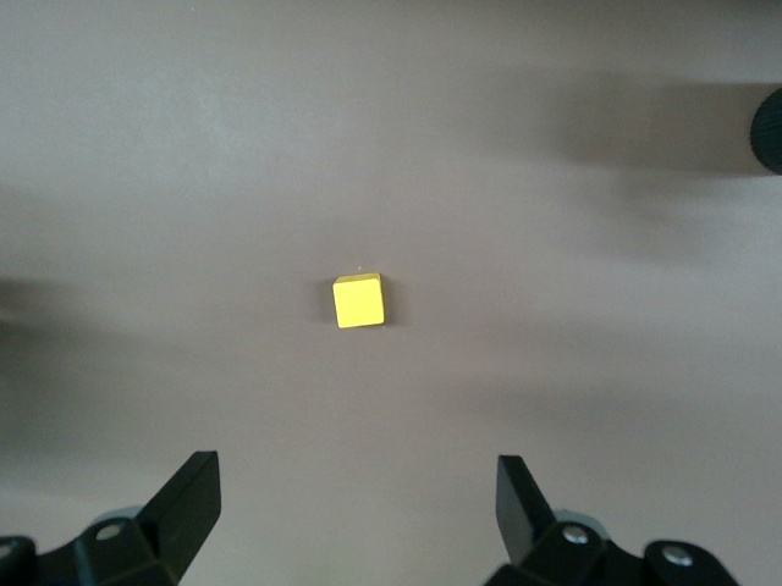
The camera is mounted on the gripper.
(1) right shift needed to reach the yellow block? Write 1 for yes and 0 for no.
Solution: 0
(2) Estimate the vertical offset, in the gripper frame, from the end-effector axis to the yellow block. Report lengths in centimetres. No need to be exact.
Solution: Up by 2cm.
(3) How much does the wrist need to advance for the fingertips to be even with the yellow block (centimetres)? No need to be exact.
Solution: 35cm.
